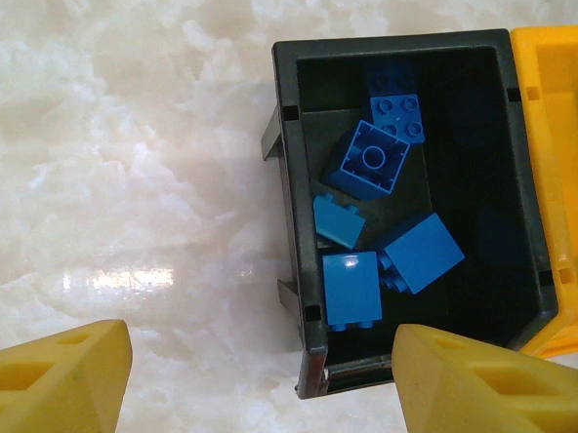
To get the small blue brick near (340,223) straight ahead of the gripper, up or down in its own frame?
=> down
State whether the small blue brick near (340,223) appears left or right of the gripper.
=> right
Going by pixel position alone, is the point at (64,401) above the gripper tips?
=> no
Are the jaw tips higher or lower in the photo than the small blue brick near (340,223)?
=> lower
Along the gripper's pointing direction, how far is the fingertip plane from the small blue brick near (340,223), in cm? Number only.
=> 12.0
